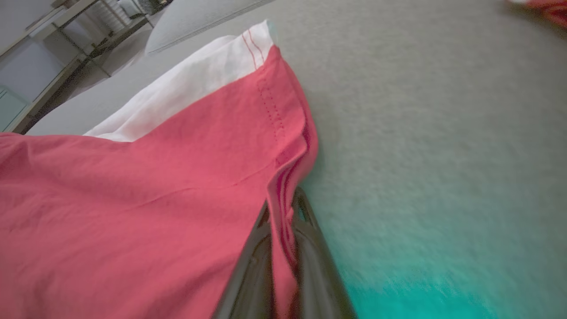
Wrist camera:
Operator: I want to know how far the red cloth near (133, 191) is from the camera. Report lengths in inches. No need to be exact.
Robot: 5 inches.
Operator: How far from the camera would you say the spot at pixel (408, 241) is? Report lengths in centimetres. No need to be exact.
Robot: 8 centimetres.
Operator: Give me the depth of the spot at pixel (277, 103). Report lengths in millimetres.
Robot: 112 millimetres.
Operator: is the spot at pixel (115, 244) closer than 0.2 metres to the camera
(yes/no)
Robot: Yes.
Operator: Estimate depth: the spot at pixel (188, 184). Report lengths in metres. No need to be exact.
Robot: 0.12 metres.
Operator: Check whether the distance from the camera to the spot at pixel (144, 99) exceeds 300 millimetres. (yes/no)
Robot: No.
